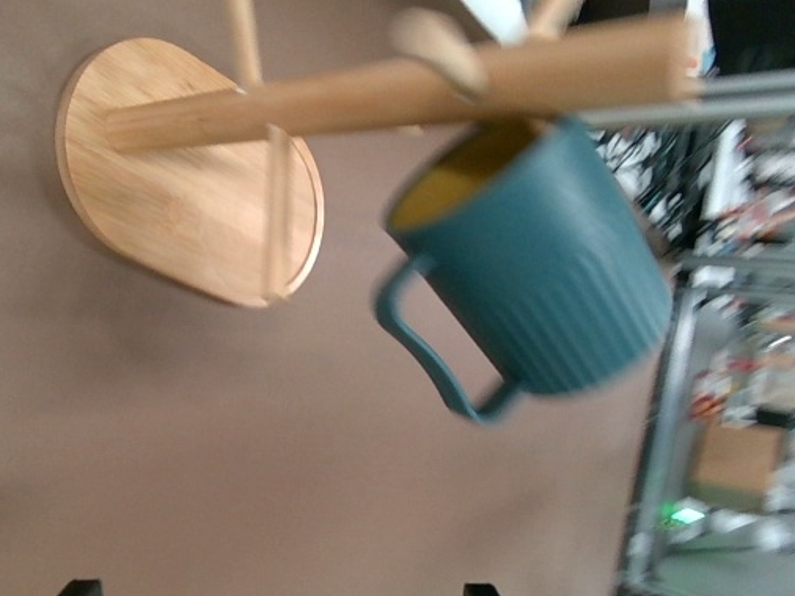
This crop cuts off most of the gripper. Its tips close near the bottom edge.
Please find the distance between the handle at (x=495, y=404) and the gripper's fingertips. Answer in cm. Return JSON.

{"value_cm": 12.7}

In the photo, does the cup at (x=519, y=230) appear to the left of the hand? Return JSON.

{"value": false}

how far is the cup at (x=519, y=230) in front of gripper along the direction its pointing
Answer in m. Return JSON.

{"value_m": 0.046}

